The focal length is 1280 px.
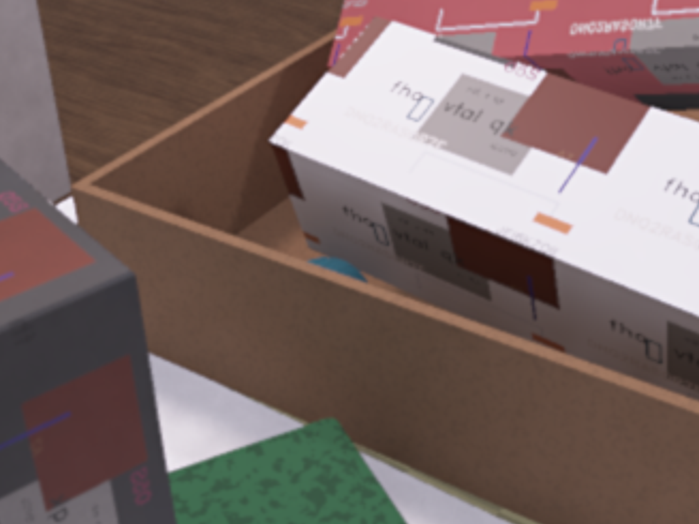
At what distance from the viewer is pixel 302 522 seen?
439mm

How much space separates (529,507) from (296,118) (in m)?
0.174

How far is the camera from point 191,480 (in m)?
0.460

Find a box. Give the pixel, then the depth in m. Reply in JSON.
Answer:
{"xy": [554, 210], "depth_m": 0.458}

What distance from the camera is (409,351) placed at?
1.523 ft

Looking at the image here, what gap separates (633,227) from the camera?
1.465ft

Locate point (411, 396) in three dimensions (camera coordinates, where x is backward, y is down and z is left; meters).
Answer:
(-0.475, 0.049, -0.023)

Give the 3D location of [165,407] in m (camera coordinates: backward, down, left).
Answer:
(-0.535, 0.060, 0.076)

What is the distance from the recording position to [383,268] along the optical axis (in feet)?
1.748

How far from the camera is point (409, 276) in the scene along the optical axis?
52.5 centimetres

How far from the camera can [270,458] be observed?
467 millimetres

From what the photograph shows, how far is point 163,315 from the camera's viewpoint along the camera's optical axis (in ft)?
1.789
